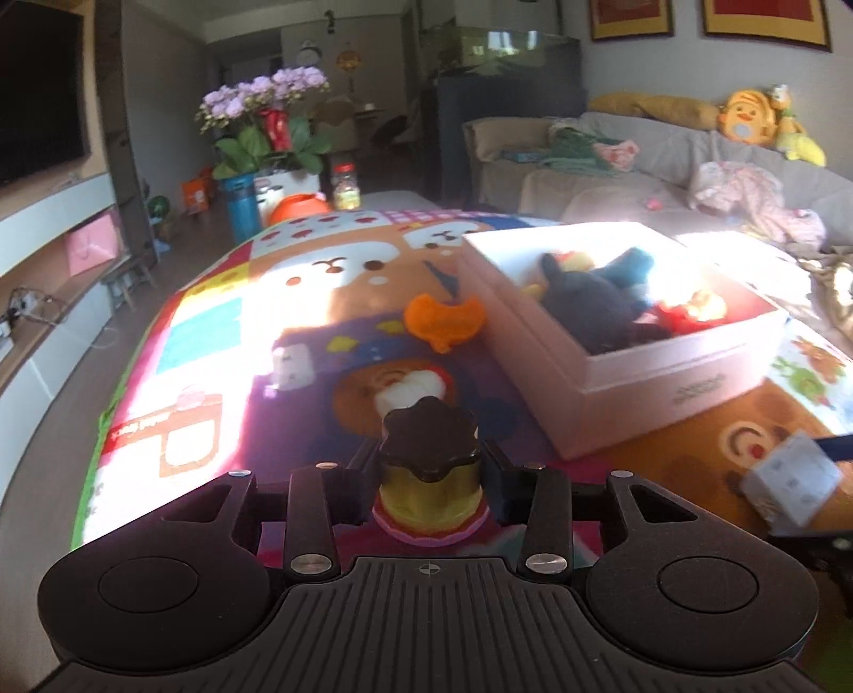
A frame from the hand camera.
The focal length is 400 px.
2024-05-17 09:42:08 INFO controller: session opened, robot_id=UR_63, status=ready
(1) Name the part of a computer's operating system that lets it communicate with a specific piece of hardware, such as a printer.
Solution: A device driver
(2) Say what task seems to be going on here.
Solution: Putting toys into a box
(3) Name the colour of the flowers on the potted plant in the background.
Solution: Light purple
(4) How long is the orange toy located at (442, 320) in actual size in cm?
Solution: 6.0 cm.
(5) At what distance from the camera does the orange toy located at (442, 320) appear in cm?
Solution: 30.1 cm.
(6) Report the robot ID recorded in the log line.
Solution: The robot ID in the log line is UR_63.
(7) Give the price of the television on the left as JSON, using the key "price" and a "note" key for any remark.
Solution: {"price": null, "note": "The price can't be told from the photo."}
